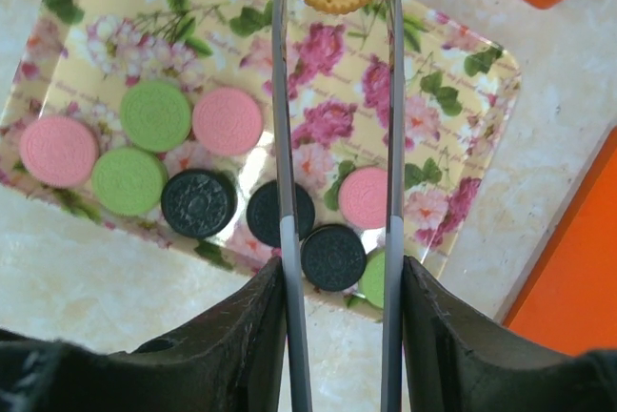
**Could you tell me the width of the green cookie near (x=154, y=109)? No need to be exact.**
4cm.

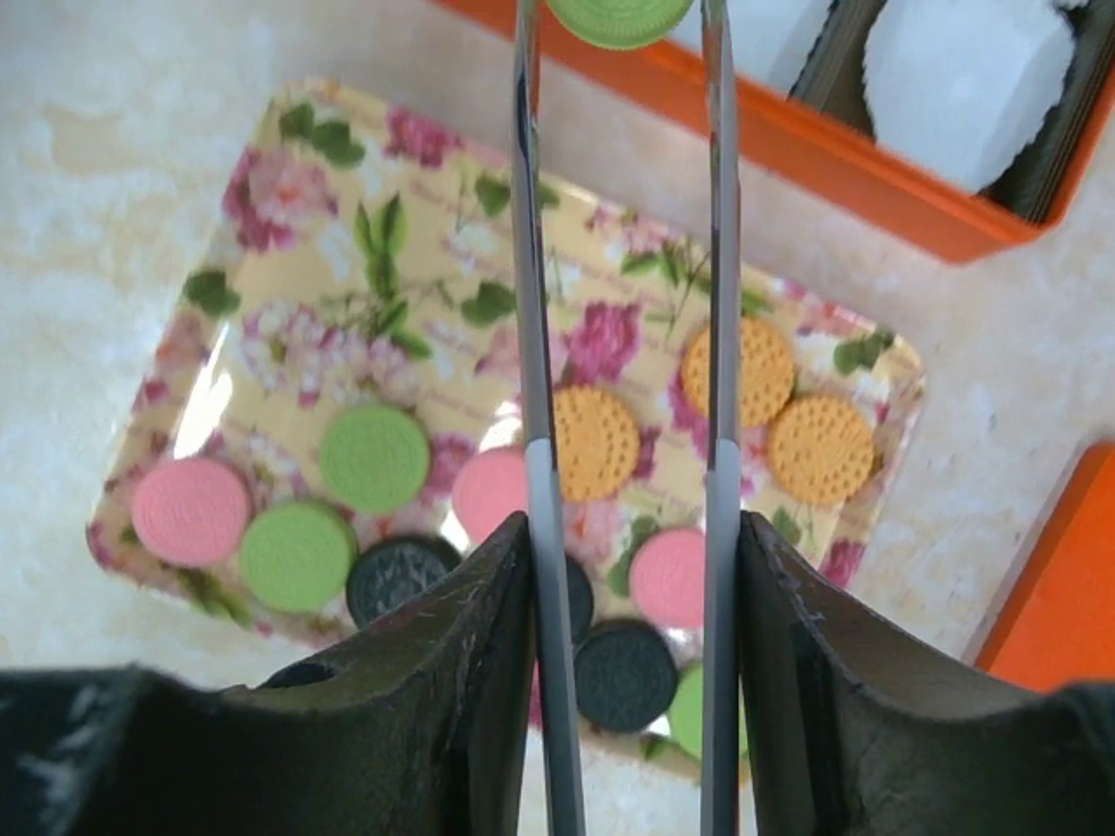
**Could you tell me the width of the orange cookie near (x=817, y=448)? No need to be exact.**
5cm.

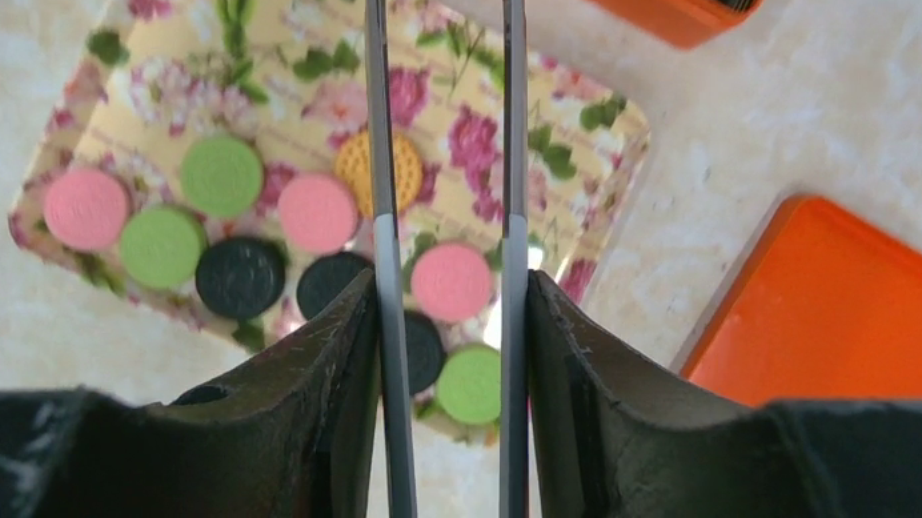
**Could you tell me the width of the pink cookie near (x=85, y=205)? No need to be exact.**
4cm.

